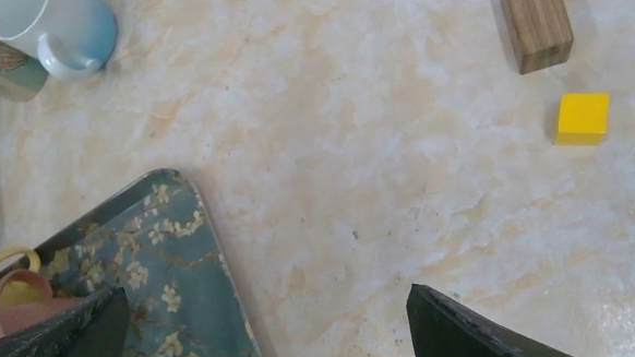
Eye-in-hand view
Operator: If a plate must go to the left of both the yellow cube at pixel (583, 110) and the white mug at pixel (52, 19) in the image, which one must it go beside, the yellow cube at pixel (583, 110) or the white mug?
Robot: the white mug
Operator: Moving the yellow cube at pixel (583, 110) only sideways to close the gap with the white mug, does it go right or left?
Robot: left
